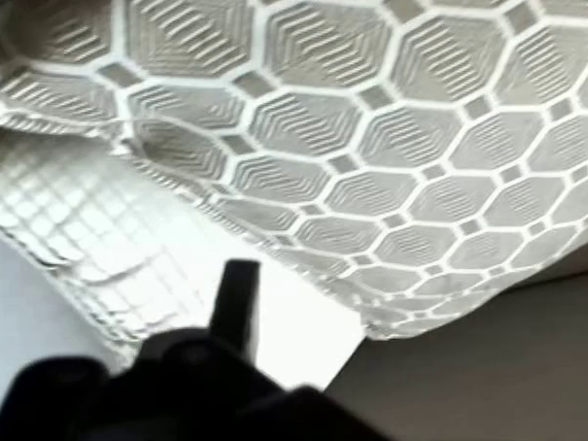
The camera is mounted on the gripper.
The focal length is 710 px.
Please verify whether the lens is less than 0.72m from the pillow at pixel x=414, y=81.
yes
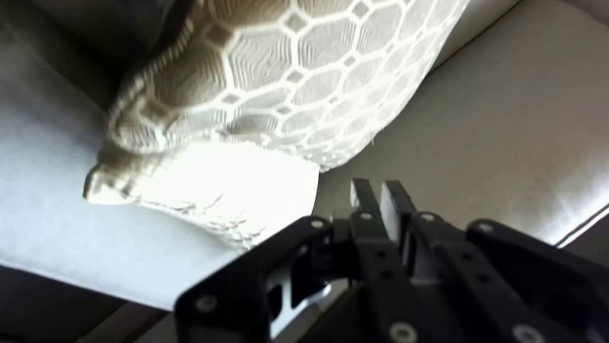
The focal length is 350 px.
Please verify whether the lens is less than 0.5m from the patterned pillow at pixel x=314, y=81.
yes
